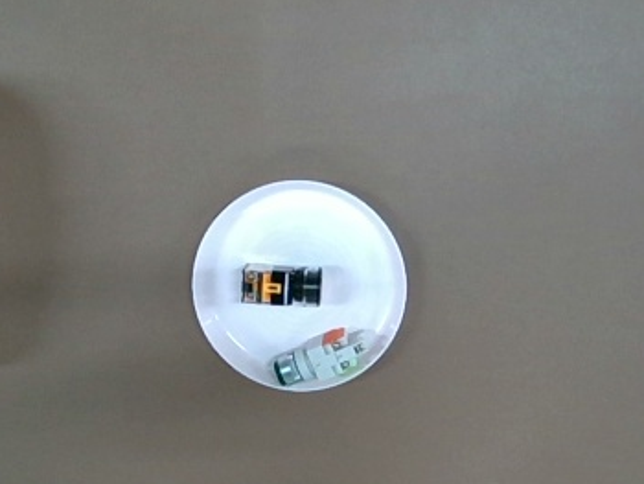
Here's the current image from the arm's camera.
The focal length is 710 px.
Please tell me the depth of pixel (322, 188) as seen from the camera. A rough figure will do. The camera is 61 centimetres from pixel (322, 188).
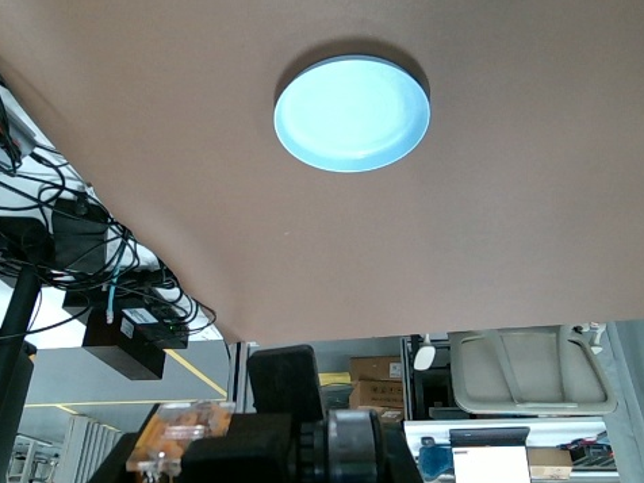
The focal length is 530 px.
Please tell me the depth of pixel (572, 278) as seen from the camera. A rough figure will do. The camera is 103 centimetres from pixel (572, 278).
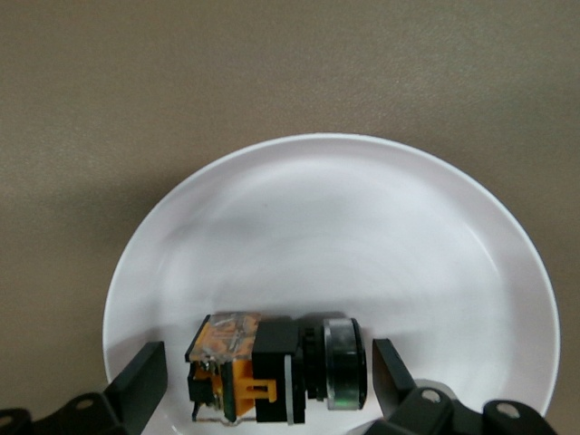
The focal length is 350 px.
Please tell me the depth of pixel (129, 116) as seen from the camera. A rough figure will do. The camera is 15 centimetres from pixel (129, 116).
